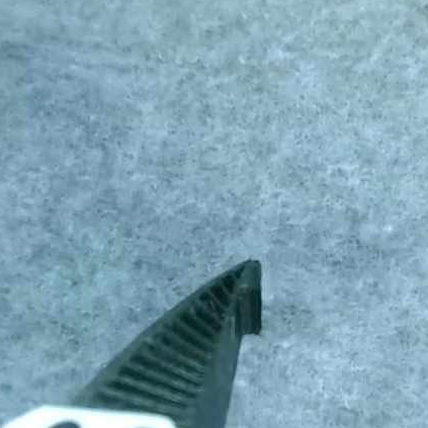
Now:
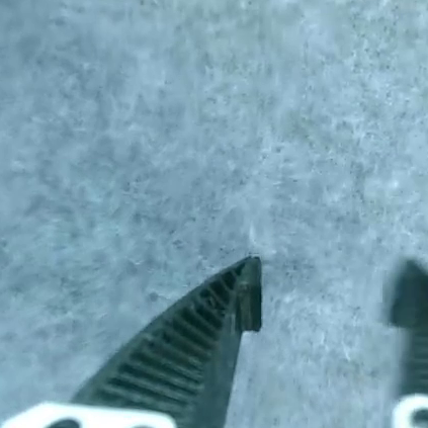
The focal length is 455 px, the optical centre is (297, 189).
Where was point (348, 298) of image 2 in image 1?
[346, 344]
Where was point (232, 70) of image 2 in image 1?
[231, 121]
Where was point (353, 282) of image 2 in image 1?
[351, 327]
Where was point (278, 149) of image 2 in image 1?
[276, 195]
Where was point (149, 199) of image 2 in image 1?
[151, 246]
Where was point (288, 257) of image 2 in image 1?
[286, 302]
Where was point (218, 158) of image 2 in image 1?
[217, 205]
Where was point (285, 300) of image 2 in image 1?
[284, 345]
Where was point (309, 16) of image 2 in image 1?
[304, 70]
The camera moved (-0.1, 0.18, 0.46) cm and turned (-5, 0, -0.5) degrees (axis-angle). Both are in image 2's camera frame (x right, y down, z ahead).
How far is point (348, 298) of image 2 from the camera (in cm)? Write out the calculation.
Same point in image 1: (346, 344)
Lens distortion: small
Without the rotation = (346, 344) rotated by (5, 0, 0.5) degrees = (344, 301)
Shift in x = 344 - 348 = -4 px, too small to triangulate
Depth: about 14.8 cm
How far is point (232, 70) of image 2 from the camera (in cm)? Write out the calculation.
Same point in image 1: (231, 121)
Lens distortion: small
Without the rotation = (231, 121) rotated by (5, 0, 0.5) degrees = (231, 79)
Shift in y = 79 - 70 = 9 px, too small to triangulate
Depth: about 15.2 cm
